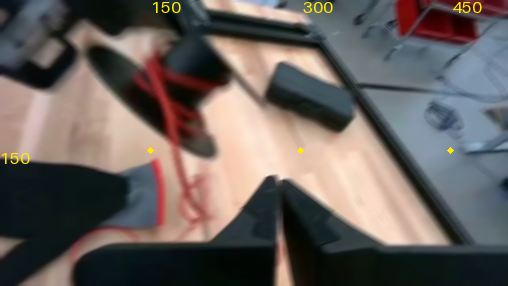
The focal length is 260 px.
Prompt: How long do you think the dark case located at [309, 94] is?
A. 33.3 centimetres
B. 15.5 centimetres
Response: B

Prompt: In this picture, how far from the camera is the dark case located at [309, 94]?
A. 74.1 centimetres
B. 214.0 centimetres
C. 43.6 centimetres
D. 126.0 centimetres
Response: C

